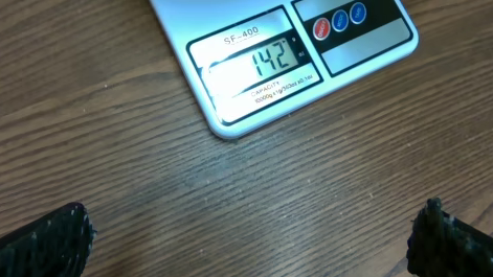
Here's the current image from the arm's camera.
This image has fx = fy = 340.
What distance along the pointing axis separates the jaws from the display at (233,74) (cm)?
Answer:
11.9
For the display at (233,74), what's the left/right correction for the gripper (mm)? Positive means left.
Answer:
14
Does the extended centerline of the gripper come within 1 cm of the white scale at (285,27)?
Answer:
no
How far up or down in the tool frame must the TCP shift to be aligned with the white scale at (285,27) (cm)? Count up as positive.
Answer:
2.1
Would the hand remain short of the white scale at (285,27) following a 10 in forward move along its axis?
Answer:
no
